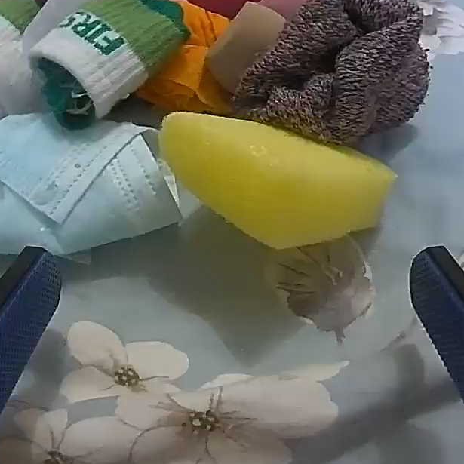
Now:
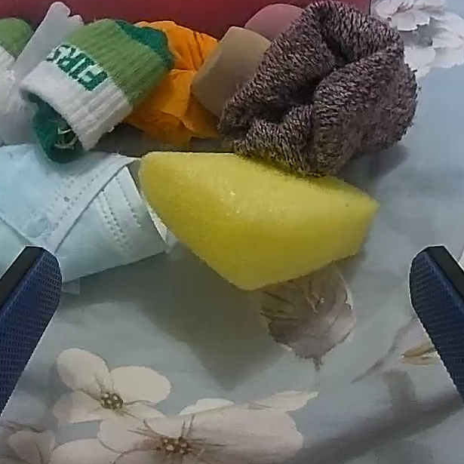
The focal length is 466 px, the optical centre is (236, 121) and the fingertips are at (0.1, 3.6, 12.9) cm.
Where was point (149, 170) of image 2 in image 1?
[171, 131]
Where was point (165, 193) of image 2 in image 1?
[190, 153]
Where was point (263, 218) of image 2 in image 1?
[294, 176]
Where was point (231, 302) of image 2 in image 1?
[248, 274]
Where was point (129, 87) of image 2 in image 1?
[145, 54]
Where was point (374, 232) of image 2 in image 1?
[388, 209]
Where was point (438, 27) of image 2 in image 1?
[441, 17]
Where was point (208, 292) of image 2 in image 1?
[225, 263]
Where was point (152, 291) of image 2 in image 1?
[164, 264]
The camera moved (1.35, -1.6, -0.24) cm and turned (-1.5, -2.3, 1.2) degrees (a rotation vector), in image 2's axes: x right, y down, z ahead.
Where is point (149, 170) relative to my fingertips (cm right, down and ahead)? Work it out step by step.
In image 1: (171, 131)
Lens distortion: small
Corrected for the turn = (171, 131) rotated by (1.5, 2.3, -1.2) degrees = (190, 120)
Shift in y = 120 - 170 = -50 px
Pixels from centre = 120 - 121 = -1 px
Depth = (focal length * move down - pixels from centre * move ahead) / shift = (466 * (-1.6) - (-1) * (-0.24)) / (-50) = (-745.6 - 0.24) / (-50) = -745.84 / (-50) = 14.9 cm
Right of the camera = (x - centre x) * depth / focal length = (149 - 236) * 14.9 / 466 = -2.8 cm
Down from the camera = (y - centre y) * depth / focal length = (170 - 121) * 14.9 / 466 = 1.6 cm
From the fingertips = (right, down, depth) - fingertips = (-2.8, 1.6, 14.9) - (0.1, 3.6, 12.9) = (-2.9, -2.0, 2.0) cm
Would closing now pinch that exact spot? no
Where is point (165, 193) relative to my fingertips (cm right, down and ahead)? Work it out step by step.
In image 1: (190, 153)
Lens distortion: small
Corrected for the turn = (190, 153) rotated by (1.5, 2.3, -1.2) degrees = (209, 141)
Shift in y = 141 - 193 = -52 px
Pixels from centre = 141 - 121 = 20 px
Depth = (focal length * move down - pixels from centre * move ahead) / shift = (466 * (-1.6) - 20 * (-0.24)) / (-52) = (-745.6 - (-4.8)) / (-52) = -740.8 / (-52) = 14.2 cm
Right of the camera = (x - centre x) * depth / focal length = (165 - 236) * 14.2 / 466 = -2.2 cm
Down from the camera = (y - centre y) * depth / focal length = (193 - 121) * 14.2 / 466 = 2.2 cm
From the fingertips = (right, down, depth) - fingertips = (-2.2, 2.2, 14.2) - (0.1, 3.6, 12.9) = (-2.3, -1.4, 1.3) cm
Would closing now pinch that exact spot? no
